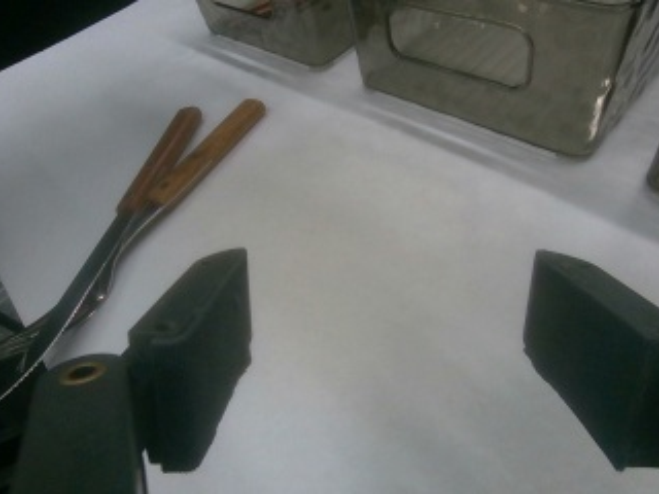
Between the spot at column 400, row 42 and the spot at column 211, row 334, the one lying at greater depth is the spot at column 400, row 42.
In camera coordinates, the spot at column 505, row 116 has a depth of 22.5 cm.
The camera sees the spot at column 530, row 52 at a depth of 19.2 cm.
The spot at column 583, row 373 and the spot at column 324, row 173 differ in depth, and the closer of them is the spot at column 583, row 373.
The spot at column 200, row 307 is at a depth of 7.5 cm.
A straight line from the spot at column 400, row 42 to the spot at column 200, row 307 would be 21.7 cm long.
